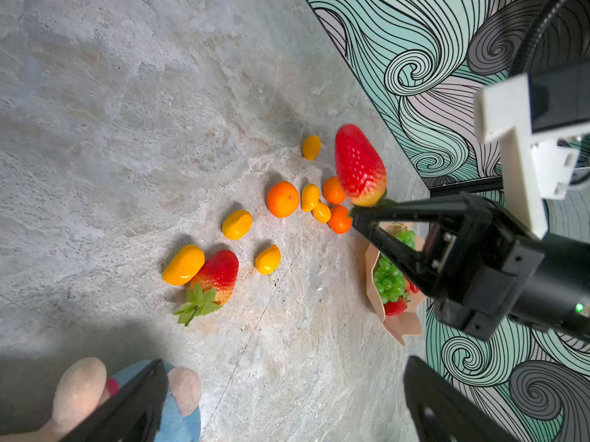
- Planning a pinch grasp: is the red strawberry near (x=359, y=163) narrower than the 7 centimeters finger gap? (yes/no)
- Yes.
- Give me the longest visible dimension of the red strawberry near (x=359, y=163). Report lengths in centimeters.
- 5.9 centimeters.
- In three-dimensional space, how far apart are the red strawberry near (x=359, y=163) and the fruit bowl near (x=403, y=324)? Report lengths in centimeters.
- 42.5 centimeters.
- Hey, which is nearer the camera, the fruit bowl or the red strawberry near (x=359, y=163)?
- The red strawberry.
